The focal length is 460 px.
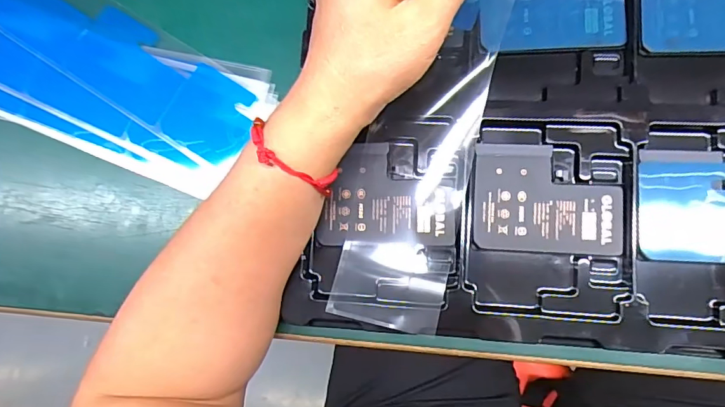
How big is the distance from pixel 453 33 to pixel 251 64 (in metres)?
0.147

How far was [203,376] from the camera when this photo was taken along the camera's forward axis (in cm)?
26.4

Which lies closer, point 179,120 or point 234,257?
point 234,257

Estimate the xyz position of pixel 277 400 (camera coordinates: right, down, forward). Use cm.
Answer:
(-18.8, 43.9, 103.5)

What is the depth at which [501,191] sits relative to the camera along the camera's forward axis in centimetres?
28.4

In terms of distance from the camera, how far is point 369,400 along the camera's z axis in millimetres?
440

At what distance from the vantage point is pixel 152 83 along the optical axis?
0.338 m

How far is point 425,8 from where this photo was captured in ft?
0.693

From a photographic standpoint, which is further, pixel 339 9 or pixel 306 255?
pixel 306 255

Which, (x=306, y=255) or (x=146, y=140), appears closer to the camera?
(x=306, y=255)

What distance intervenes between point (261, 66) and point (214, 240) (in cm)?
15.1

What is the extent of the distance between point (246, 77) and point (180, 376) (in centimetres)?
20.3

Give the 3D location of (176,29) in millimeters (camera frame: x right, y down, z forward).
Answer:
(-136, -128, 345)

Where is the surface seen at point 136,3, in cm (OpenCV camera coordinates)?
(-16.7, -14.8, 35.0)

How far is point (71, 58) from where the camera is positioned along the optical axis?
13.68 inches

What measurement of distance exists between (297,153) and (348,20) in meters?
0.068

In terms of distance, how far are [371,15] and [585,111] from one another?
15.4 centimetres

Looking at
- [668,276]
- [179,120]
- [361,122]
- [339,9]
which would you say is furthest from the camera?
[179,120]

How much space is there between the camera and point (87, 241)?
1.127ft

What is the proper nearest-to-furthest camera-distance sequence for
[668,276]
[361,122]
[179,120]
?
[361,122]
[668,276]
[179,120]

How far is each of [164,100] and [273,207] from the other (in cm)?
15.1

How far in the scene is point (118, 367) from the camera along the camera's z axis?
262 millimetres

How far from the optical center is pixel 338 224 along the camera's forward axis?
0.972 ft
